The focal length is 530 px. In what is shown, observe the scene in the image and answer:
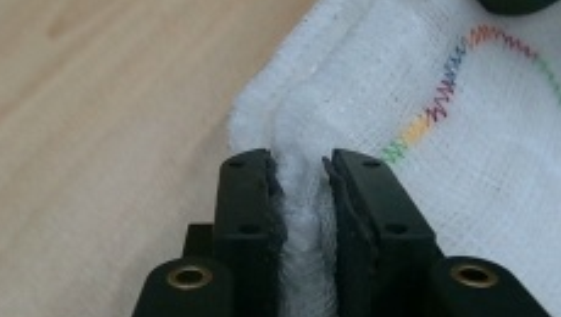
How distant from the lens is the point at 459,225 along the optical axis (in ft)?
0.35

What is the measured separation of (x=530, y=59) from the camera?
0.13 m

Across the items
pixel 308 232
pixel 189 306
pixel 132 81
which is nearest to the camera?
pixel 189 306

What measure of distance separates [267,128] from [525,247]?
0.06 meters

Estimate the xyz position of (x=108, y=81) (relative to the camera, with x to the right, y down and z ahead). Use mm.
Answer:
(-48, -21, 149)

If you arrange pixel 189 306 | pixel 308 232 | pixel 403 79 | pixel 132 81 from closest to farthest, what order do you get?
pixel 189 306 → pixel 308 232 → pixel 403 79 → pixel 132 81

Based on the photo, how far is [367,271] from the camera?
8.0cm

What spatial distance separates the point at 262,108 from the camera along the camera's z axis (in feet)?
0.37

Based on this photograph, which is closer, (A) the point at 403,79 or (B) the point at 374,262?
(B) the point at 374,262

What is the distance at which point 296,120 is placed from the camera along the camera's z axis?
0.11m

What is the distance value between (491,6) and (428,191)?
0.159ft

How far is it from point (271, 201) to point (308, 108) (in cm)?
2.4

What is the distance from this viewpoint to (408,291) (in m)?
0.08

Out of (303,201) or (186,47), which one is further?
(186,47)

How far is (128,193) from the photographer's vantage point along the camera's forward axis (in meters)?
0.13

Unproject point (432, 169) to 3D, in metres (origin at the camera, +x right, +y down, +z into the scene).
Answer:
(0.032, 0.003, 0.114)

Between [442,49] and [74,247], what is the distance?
0.323ft

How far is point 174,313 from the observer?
6.6 cm

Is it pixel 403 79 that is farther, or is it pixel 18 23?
pixel 18 23

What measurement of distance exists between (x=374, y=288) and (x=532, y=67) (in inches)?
3.34

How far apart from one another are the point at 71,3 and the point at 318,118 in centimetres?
9.5

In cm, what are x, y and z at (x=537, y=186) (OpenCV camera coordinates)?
(5.7, 0.6, 11.9)

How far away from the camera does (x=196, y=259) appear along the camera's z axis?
77 millimetres
